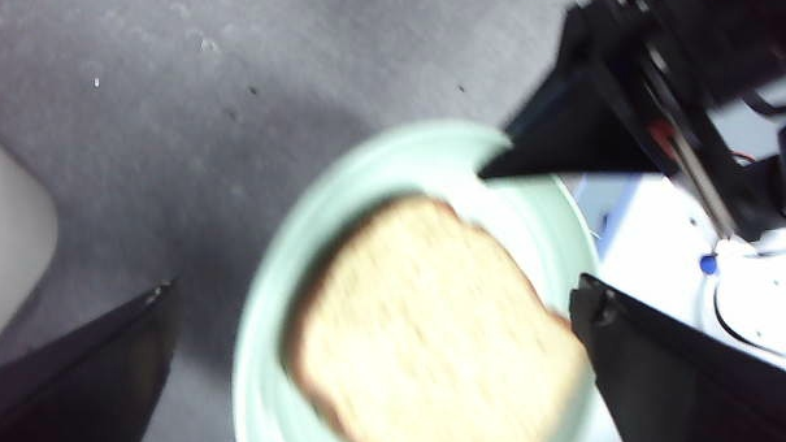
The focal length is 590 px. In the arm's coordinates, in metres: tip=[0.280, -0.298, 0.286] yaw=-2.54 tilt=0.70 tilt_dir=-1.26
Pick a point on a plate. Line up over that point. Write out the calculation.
Plate: pixel (266, 345)
Spot straight below the gripper: (323, 321)
Gap right in the image ≈ -0.019 m
Gap up in the image ≈ -0.009 m
Image right, in the arm's axes = (cos(yaw), sin(yaw)) = (cos(-2.54), sin(-2.54)) = (-0.824, -0.566)
Image up, in the arm's axes = (-sin(yaw), cos(yaw)) = (0.566, -0.824)
Move = gap right · image right + gap up · image up = -0.019 · (-0.824, -0.566) + (-0.009) · (0.566, -0.824) = (0.011, 0.018) m
New position = tip + move = (0.280, -0.298) + (0.011, 0.018) = (0.291, -0.280) m
Length of the move = √(0.011² + 0.018²) = 0.021 m
Already lined up (within 0.02 m)? 0.021 ≥ 0.02, so no
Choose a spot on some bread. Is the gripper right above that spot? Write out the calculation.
Bread: pixel (437, 356)
Spot straight below the gripper: (323, 321)
Gap right in the image ≈ 0.044 m
Gap up in the image ≈ -0.012 m
Image right, in the arm's axes = (cos(yaw), sin(yaw)) = (cos(-2.54), sin(-2.54)) = (-0.824, -0.566)
Image up, in the arm's axes = (-sin(yaw), cos(yaw)) = (0.566, -0.824)
Move = gap right · image right + gap up · image up = 0.044 · (-0.824, -0.566) + (-0.012) · (0.566, -0.824) = (-0.043, -0.015) m
New position = tip + move = (0.280, -0.298) + (-0.043, -0.015) = (0.237, -0.313) m
Length of the move = √((-0.043)² + (-0.015)²) = 0.046 m
Lined up (within 0.02 m)? 0.046 ≥ 0.02, so no
